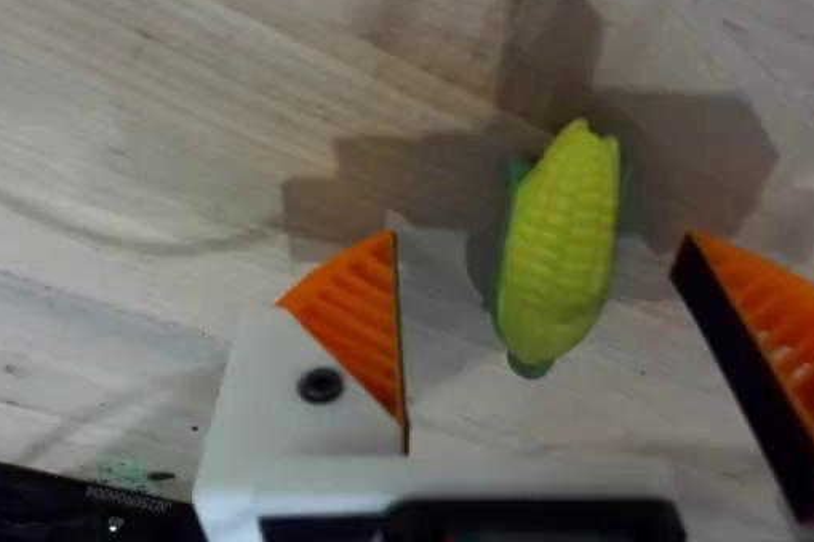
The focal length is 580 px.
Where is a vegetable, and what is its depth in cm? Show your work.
Pixel: (558, 240)
Endpoints: (504, 241), (612, 256)
Size in the image = sqrt((612 - 504)**2 + (256 - 241)**2) = 109 px
Physical size ~ 3.2 cm
Depth = focal length * physical size / size in the image = 580 * 3.2 / 109 = 17.0 cm
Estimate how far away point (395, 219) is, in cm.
19.7
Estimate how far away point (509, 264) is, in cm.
18.3
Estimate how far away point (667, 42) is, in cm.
16.3
